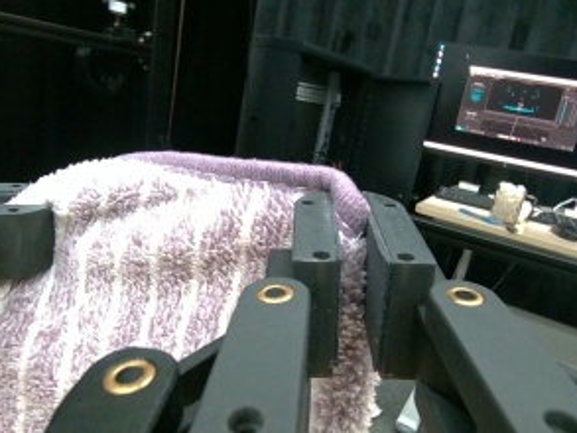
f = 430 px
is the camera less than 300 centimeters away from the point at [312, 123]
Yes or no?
Yes.
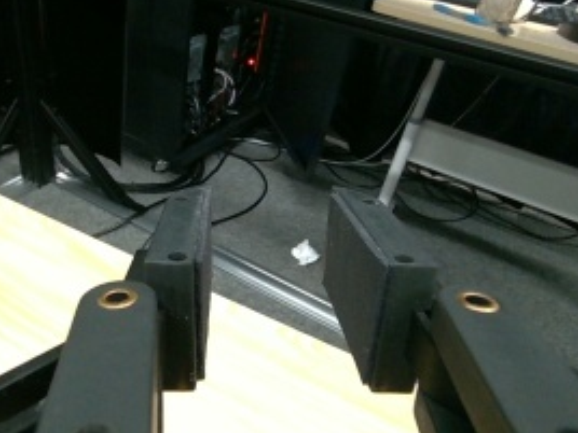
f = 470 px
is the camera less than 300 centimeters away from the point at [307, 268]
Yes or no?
Yes.
